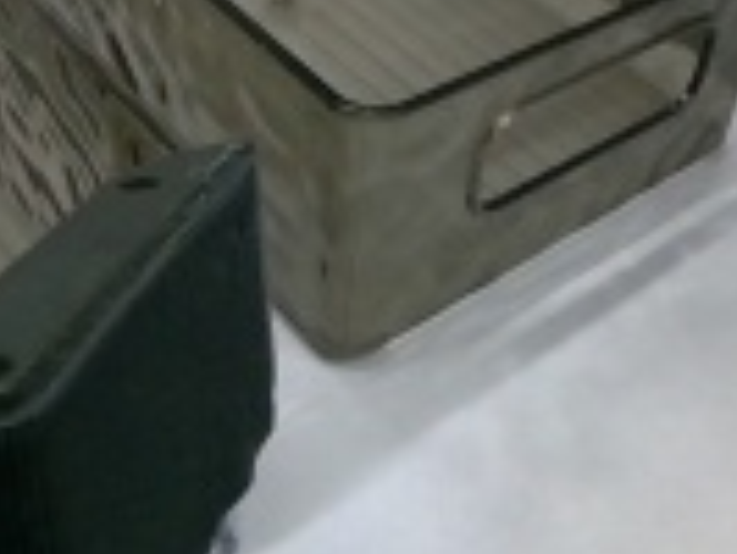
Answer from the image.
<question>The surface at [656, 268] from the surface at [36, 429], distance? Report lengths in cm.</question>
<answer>approx. 26.5 cm</answer>
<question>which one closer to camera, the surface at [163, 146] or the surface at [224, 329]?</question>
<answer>the surface at [224, 329]</answer>
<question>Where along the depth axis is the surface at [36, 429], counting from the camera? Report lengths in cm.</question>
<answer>approx. 7.0 cm</answer>
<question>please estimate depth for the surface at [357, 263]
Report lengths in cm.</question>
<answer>approx. 26.5 cm</answer>
